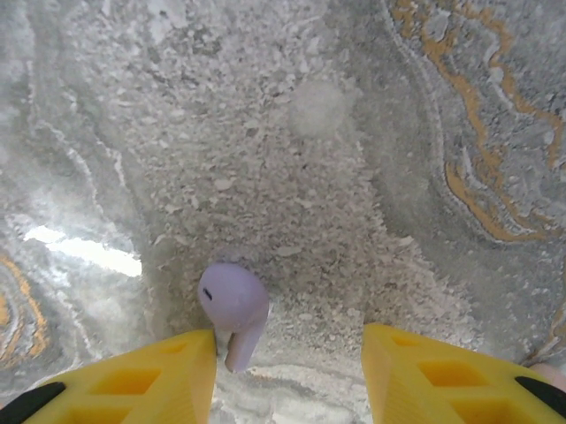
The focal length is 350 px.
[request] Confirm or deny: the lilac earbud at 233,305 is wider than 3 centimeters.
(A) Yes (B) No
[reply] (B)
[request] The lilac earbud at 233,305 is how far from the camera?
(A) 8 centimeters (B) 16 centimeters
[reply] (A)
